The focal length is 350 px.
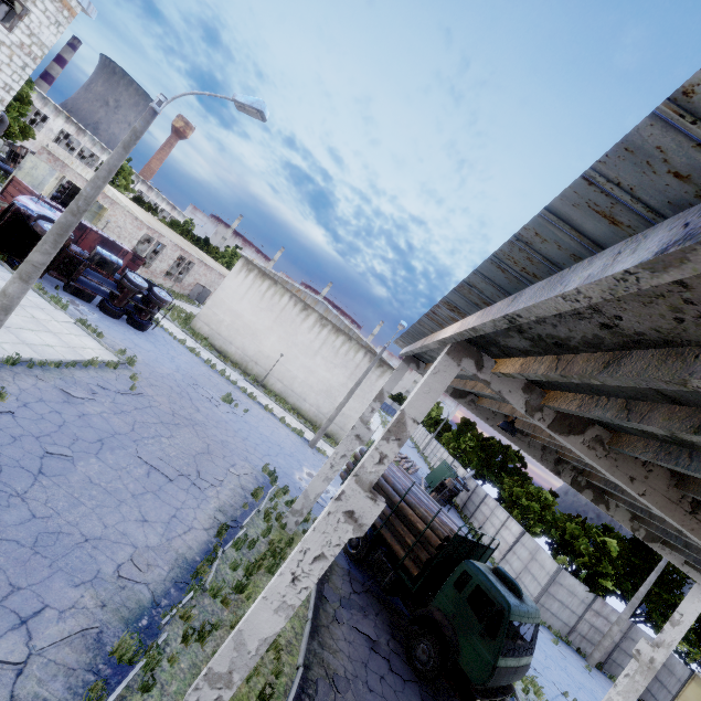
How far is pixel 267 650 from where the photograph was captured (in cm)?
805

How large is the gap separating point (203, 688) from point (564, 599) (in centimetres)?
2716

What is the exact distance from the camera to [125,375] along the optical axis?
15.1 meters

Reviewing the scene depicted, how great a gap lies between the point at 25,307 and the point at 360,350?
2089cm

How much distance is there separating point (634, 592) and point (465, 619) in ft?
78.3

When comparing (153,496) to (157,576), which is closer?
(157,576)

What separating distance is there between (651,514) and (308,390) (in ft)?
75.5

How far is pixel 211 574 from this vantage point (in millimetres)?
8772

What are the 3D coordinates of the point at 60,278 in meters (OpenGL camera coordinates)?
(-15.55, 3.84, -18.88)

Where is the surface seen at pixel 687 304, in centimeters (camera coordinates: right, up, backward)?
(207, 28, -218)

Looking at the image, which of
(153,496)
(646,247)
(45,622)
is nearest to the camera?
(646,247)

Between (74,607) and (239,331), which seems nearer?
(74,607)

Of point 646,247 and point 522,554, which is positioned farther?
point 522,554

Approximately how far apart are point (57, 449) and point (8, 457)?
115 cm

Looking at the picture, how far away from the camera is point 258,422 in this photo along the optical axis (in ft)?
70.8

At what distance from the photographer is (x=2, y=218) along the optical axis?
54.6 feet

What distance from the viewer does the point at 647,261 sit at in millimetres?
1626

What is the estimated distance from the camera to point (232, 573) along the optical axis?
9475 millimetres

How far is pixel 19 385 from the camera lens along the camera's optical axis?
409 inches

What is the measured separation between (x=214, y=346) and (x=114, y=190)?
18.7 meters

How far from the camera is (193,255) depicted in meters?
41.6

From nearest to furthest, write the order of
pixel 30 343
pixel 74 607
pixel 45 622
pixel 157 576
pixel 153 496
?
pixel 45 622 → pixel 74 607 → pixel 157 576 → pixel 153 496 → pixel 30 343

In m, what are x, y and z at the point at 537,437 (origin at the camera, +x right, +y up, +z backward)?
(6.53, -3.06, -12.39)
